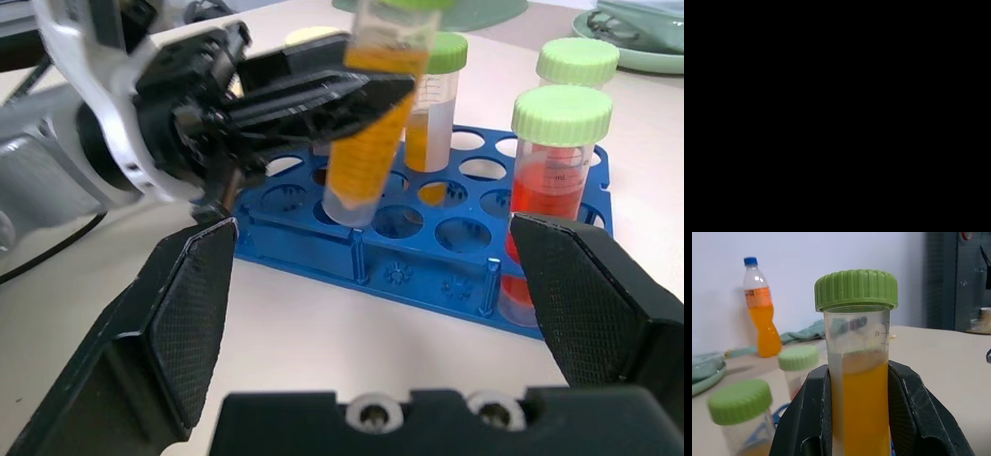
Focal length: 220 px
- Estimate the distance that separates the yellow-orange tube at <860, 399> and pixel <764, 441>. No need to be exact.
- About 9 centimeters
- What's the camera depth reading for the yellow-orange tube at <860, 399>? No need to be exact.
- About 8 centimeters
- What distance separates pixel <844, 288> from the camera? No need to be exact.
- About 8 centimeters
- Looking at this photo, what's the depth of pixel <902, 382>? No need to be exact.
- About 8 centimeters
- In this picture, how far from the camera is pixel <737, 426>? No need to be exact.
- About 13 centimeters
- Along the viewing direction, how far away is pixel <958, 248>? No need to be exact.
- About 100 centimeters
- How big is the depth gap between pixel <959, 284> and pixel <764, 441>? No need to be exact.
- About 93 centimeters
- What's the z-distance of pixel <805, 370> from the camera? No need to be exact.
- About 19 centimeters
